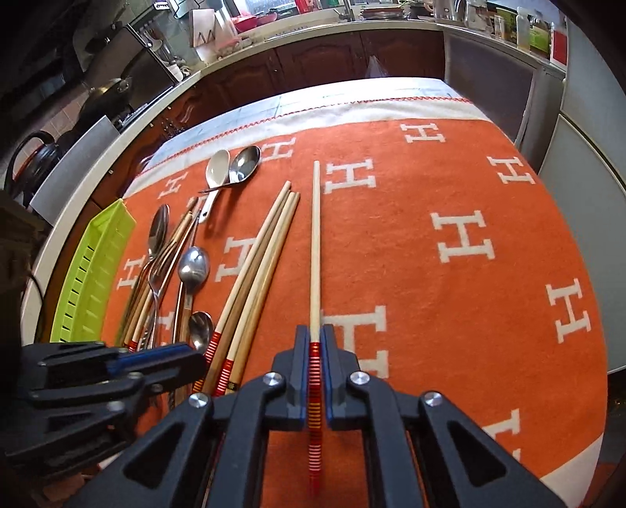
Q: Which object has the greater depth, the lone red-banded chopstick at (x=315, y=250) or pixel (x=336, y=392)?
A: lone red-banded chopstick at (x=315, y=250)
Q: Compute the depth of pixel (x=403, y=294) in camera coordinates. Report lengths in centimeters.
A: 14.4
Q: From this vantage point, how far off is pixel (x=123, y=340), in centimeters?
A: 17.9
